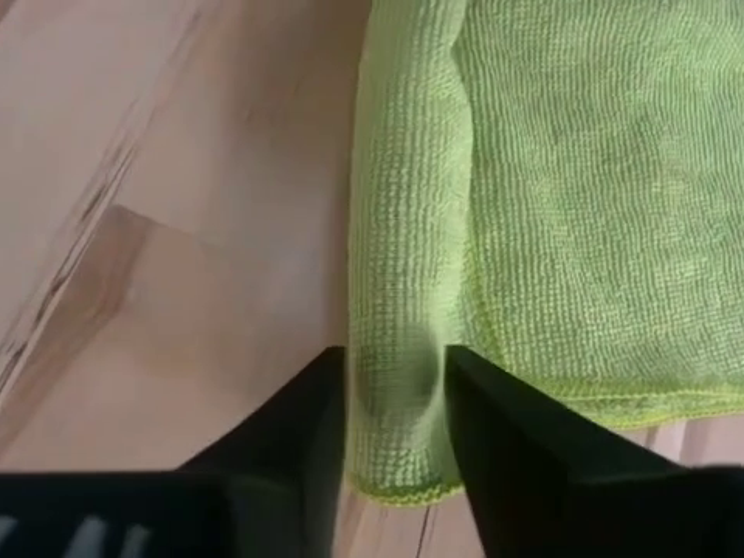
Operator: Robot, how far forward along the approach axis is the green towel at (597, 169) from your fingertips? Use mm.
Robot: Approximately 54 mm.
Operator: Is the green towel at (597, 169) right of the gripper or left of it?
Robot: Right for the green towel at (597, 169).
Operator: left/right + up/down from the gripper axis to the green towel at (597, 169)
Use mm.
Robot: It's 64 mm right and 35 mm up in the gripper's frame.
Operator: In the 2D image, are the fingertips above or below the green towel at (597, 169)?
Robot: In the 2D image, the fingertips are below the green towel at (597, 169).
